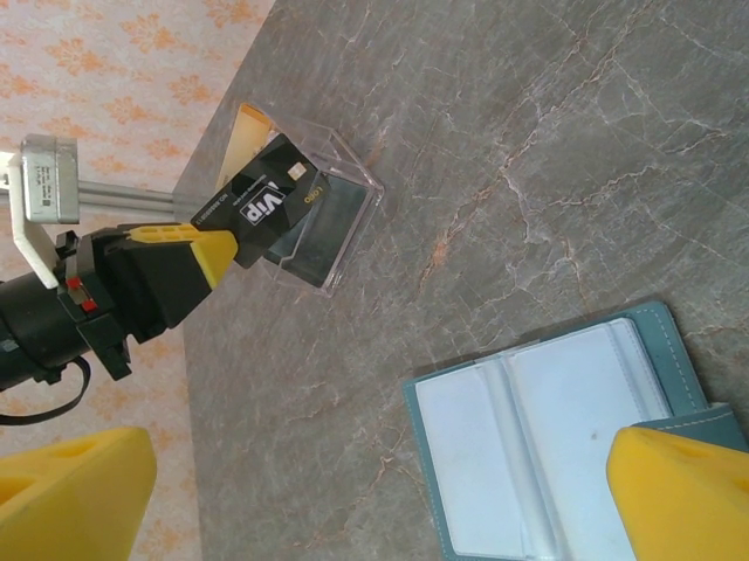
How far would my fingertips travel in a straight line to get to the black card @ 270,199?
24.9 cm in a straight line.
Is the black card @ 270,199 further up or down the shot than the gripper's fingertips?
In the shot, the black card @ 270,199 appears further up.
